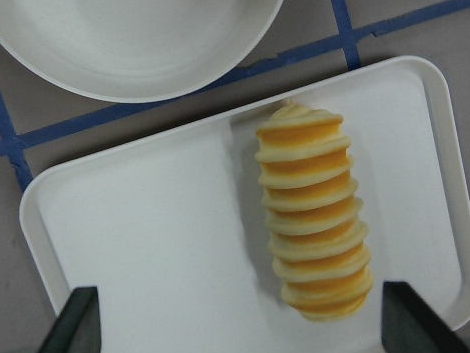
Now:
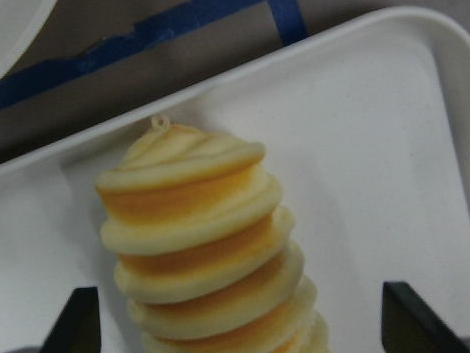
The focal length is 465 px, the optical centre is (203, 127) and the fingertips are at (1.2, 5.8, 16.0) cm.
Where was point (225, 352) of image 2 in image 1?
[321, 220]
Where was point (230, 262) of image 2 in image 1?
[328, 168]
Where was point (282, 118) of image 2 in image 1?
[345, 108]
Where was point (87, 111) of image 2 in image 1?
[248, 96]
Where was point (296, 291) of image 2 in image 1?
[354, 196]
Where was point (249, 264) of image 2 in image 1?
[336, 171]
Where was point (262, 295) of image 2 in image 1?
[340, 189]
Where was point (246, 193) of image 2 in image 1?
[336, 136]
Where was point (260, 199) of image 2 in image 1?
[342, 140]
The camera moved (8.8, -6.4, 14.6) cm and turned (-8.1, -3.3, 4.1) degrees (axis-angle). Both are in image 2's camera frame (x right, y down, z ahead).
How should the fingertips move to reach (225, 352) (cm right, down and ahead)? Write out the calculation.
Same point in image 1: (321, 220)
Lens distortion: small
Without the rotation = (321, 220) rotated by (8.1, 3.3, -4.1) degrees = (352, 145)
Shift in y = 145 - 352 = -207 px
Pixels from centre = 145 - 127 = 18 px
Depth = (focal length * move down - pixels from centre * move ahead) / shift = (465 * (-6.4) - 18 * 14.6) / (-207) = (-2976 - 262.8) / (-207) = -3238.8 / (-207) = 15.6 cm
Right of the camera = (x - centre x) * depth / focal length = (225 - 203) * 15.6 / 465 = 0.7 cm
Down from the camera = (y - centre y) * depth / focal length = (352 - 127) * 15.6 / 465 = 7.5 cm
Offset = (right, down, depth) - fingertips = (0.7, 7.5, 15.6) - (1.2, 5.8, 16.0) = (-0.5, 1.7, -0.4) cm
Is that point where the fingertips would close? maybe
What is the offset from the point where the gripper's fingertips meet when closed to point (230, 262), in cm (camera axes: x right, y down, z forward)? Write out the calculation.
Same point in image 1: (328, 168)
Lens distortion: small
Without the rotation = (328, 168) rotated by (8.1, 3.3, -4.1) degrees = (357, 92)
Shift in y = 92 - 262 = -170 px
Pixels from centre = 92 - 127 = -35 px
Depth = (focal length * move down - pixels from centre * move ahead) / shift = (465 * (-6.4) - (-35) * 14.6) / (-170) = (-2976 - (-511)) / (-170) = -2465 / (-170) = 14.5 cm
Right of the camera = (x - centre x) * depth / focal length = (230 - 203) * 14.5 / 465 = 0.8 cm
Down from the camera = (y - centre y) * depth / focal length = (262 - 127) * 14.5 / 465 = 4.2 cm
Offset = (right, down, depth) - fingertips = (0.8, 4.2, 14.5) - (1.2, 5.8, 16.0) = (-0.4, -1.6, -1.5) cm
Is that point where the fingertips would close? maybe
